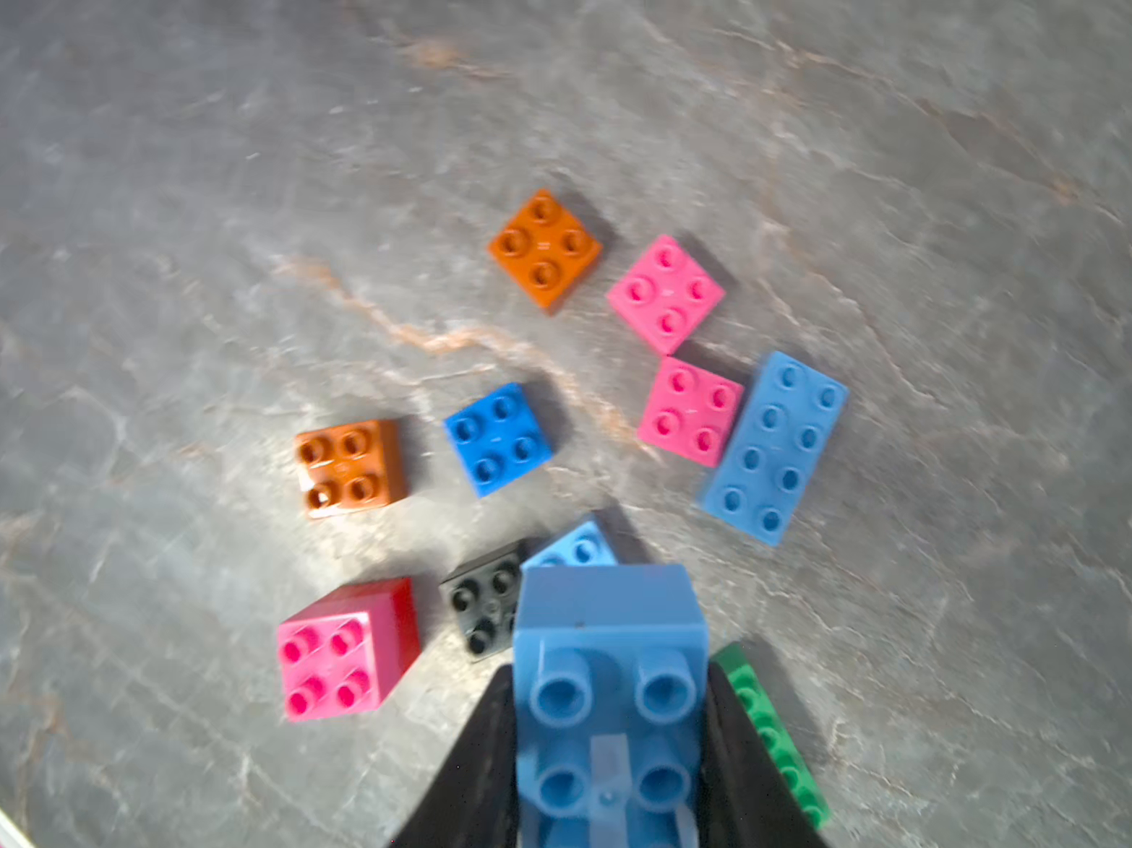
**Question:** Is the light blue brick near x=609, y=624 nearer the camera than the orange square near x=546, y=251, or is it the reverse? Format: JSON
**Answer:** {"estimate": "light blue brick"}

